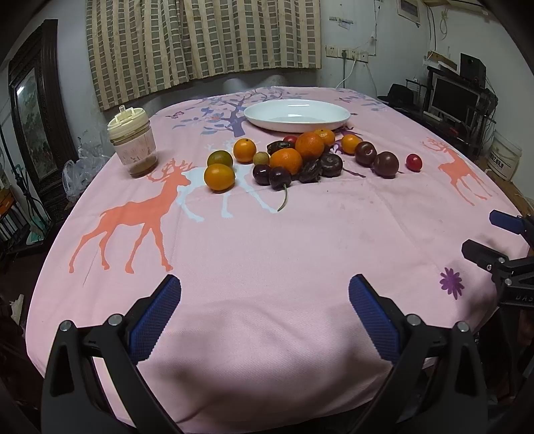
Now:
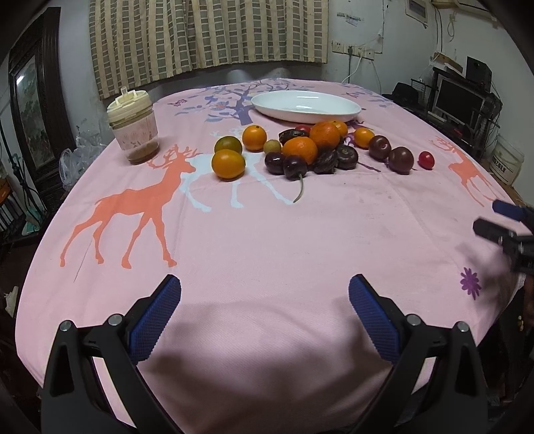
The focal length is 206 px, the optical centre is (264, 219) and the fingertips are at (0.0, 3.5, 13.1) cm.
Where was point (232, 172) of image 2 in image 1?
[222, 184]
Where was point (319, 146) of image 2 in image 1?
[303, 157]
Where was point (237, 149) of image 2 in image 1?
[227, 162]
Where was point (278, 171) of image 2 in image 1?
[265, 182]
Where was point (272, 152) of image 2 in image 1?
[260, 164]
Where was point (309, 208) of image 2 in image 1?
[294, 216]
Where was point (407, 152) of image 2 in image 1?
[392, 156]
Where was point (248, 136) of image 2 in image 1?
[238, 149]
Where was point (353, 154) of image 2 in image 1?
[337, 162]
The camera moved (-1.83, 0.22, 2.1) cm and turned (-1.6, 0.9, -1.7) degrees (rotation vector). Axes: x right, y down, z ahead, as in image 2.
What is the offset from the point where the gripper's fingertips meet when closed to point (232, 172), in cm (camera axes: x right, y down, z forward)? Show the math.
In image 1: (222, 184)
Lens distortion: too large to triangulate
Estimated depth ≈ 23.6 cm
Right of the camera ≈ -3.8 cm
Down from the camera ≈ -5.6 cm
From the fingertips = (right, down, depth) − fingertips = (-3.8, -5.6, 23.6) − (0.0, 3.5, 13.1) = (-3.8, -9.1, 10.5) cm
Would closing now pinch that exact spot? no
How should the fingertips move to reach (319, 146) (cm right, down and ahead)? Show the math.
In image 1: (303, 157)
Lens distortion: too large to triangulate
Estimated depth ≈ 25.1 cm
Right of the camera ≈ 7.2 cm
Down from the camera ≈ -9.6 cm
From the fingertips = (right, down, depth) − fingertips = (7.2, -9.6, 25.1) − (0.0, 3.5, 13.1) = (7.2, -13.1, 12.0) cm
Would closing now pinch that exact spot? no
